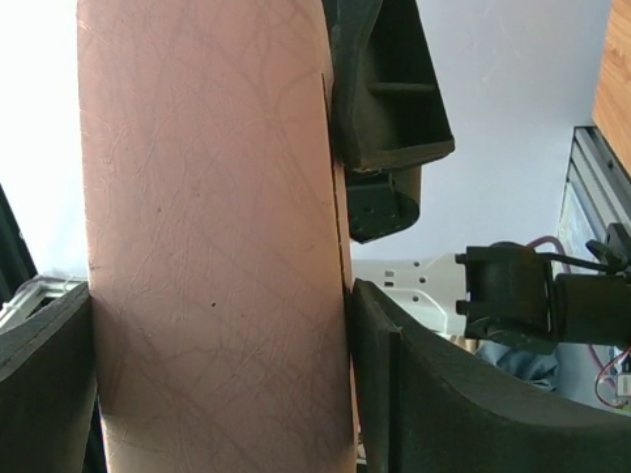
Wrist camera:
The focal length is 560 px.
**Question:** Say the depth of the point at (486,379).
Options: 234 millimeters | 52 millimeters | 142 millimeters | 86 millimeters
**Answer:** 86 millimeters

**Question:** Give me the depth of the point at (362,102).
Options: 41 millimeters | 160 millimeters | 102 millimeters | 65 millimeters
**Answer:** 160 millimeters

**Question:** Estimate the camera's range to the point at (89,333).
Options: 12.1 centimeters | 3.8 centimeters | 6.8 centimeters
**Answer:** 12.1 centimeters

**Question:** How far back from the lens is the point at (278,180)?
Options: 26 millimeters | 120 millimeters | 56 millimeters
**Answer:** 120 millimeters

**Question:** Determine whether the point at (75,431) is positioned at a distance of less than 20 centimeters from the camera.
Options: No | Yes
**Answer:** Yes

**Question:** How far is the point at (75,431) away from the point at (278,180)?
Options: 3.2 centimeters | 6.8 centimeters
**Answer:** 6.8 centimeters

